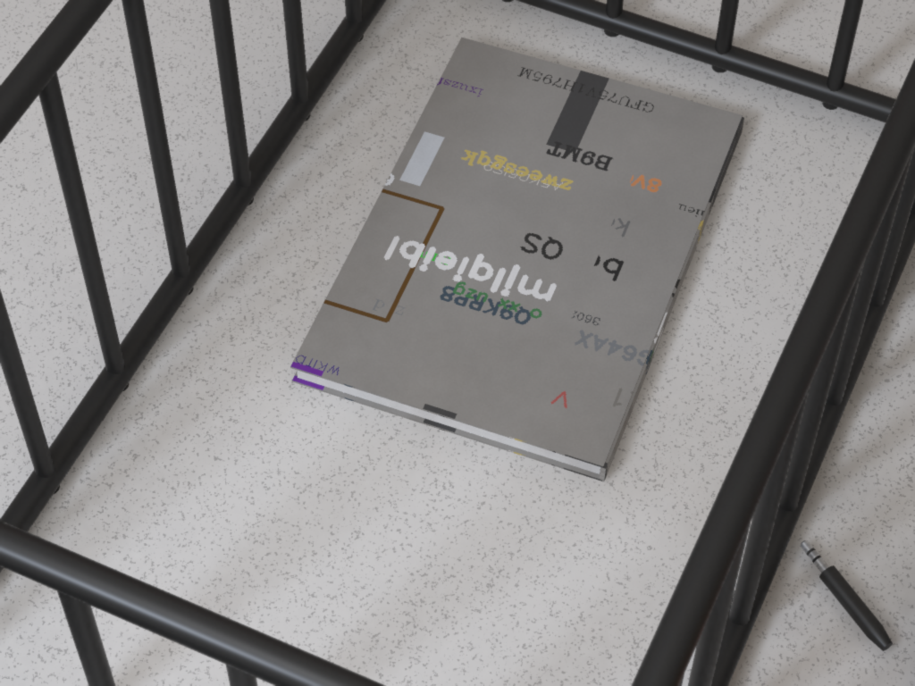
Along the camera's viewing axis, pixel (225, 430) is thirty inches out.
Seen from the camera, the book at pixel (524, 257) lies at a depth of thirty-one inches.
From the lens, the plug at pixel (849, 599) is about twenty-eight inches away.
